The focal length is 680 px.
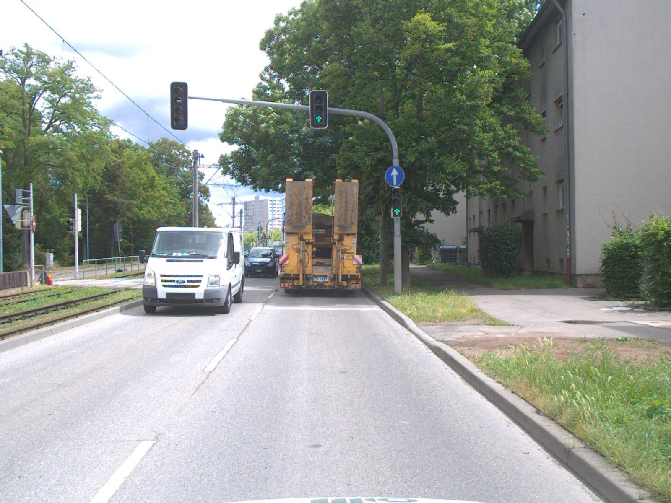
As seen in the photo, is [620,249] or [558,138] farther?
[558,138]

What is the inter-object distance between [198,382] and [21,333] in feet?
20.6

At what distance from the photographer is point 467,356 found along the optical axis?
904cm

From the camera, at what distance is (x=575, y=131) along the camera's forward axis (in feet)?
72.9

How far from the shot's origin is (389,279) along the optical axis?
1032 inches

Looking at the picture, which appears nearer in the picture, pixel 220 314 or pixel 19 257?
pixel 220 314

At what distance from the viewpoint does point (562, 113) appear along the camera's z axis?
24.6m

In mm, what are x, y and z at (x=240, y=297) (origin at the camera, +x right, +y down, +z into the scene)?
(-2658, 1230, 18801)

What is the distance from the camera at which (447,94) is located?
20.4m

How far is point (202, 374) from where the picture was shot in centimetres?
815

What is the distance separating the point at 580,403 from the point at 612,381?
77 cm

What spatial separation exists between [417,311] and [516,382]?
7851mm

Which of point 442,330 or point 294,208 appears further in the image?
point 294,208

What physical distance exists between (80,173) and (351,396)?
141 feet

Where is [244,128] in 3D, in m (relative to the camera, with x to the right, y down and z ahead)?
(-4.08, -5.26, 30.27)

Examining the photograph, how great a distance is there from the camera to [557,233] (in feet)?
80.8

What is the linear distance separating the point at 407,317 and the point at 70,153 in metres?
35.5

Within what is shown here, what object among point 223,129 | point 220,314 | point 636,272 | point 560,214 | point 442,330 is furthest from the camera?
point 223,129

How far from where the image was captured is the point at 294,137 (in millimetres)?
27131

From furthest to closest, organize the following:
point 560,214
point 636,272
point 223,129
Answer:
point 223,129 → point 560,214 → point 636,272

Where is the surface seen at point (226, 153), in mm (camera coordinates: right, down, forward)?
(-4852, -4159, 30012)

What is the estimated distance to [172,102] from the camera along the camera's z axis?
64.7 ft

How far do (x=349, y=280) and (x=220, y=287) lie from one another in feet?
20.1
